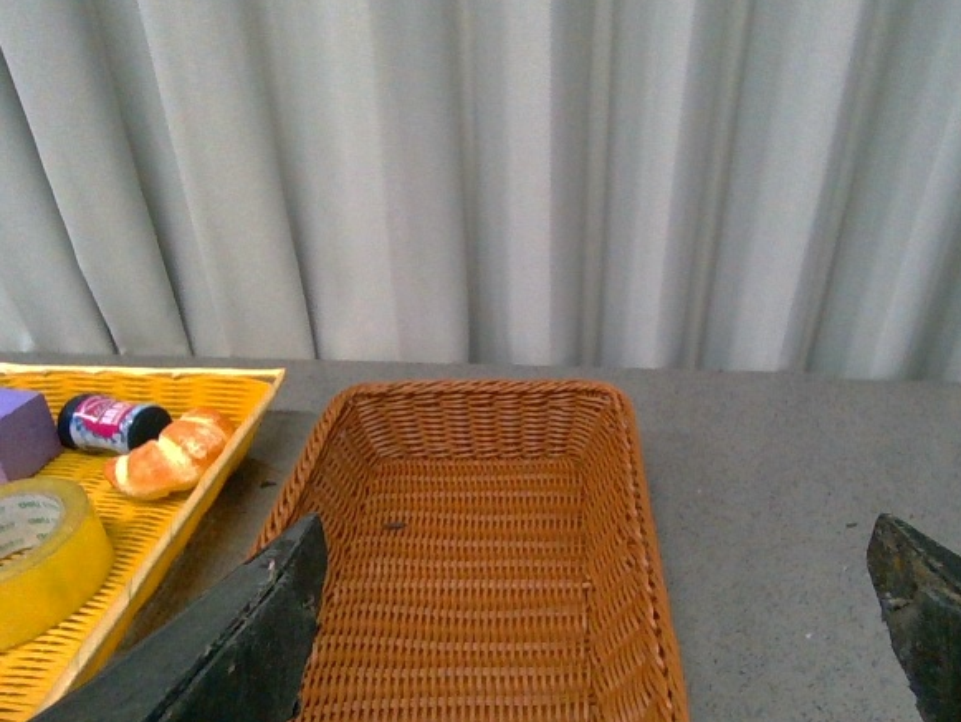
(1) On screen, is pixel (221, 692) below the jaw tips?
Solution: Yep.
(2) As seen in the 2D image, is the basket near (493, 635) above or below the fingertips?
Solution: In the 2D image, the basket near (493, 635) is below the fingertips.
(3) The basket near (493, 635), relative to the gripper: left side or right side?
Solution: I'd say left.
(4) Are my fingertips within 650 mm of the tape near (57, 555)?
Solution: yep
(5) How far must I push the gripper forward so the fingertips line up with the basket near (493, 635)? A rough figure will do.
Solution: About 0.20 m.
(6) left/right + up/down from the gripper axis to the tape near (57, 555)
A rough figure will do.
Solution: Go 0.30 m to the left and 0.23 m down.
